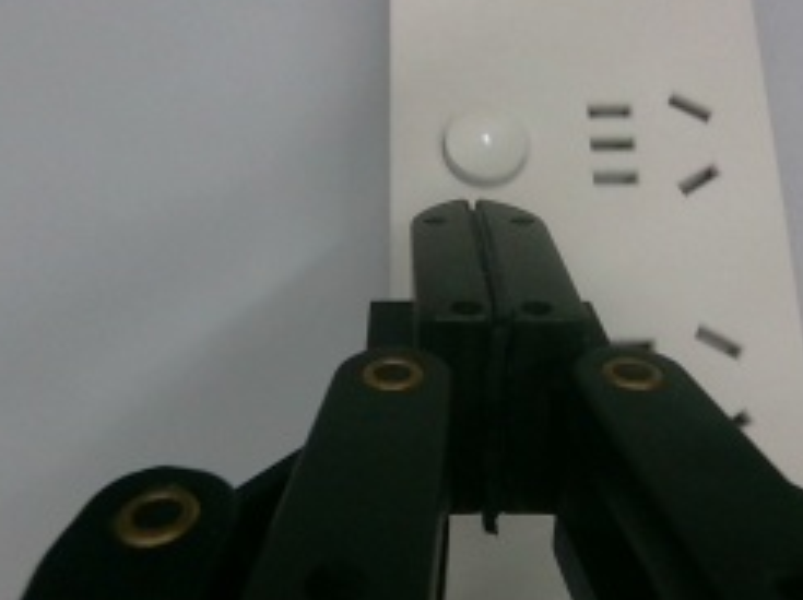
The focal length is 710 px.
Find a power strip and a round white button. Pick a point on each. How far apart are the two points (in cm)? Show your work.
Power strip: at (578, 109), depth ≈ 12.7 cm
Round white button: at (483, 139), depth ≈ 12.4 cm
Gap across the image ≈ 1.8 cm
Depth gap = 12.7 - 12.4 = 0.3 cm
Distance = √(gap across the image² + depth gap²) = √(1.8² + 0.3²) = 1.8 cm
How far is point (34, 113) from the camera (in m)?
0.161
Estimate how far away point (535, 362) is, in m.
0.081
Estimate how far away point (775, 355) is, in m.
0.116
